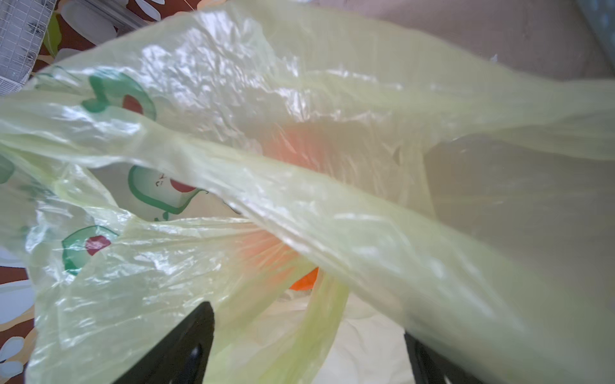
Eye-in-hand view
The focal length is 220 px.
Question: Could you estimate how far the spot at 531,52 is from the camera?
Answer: 7.0in.

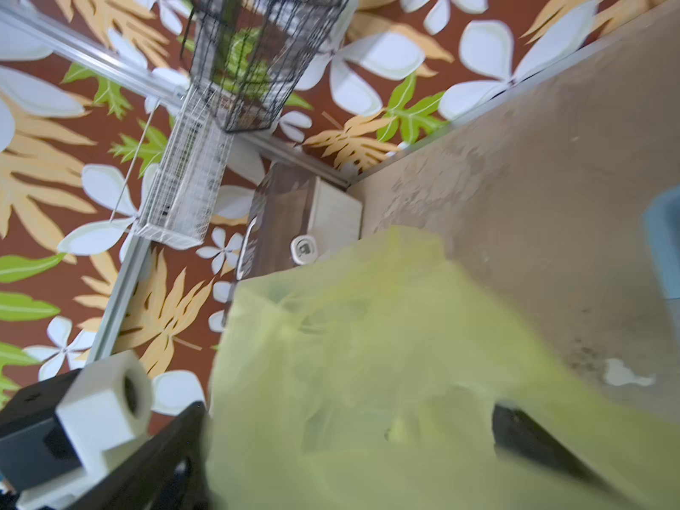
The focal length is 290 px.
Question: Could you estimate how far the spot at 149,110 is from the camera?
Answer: 24.0in.

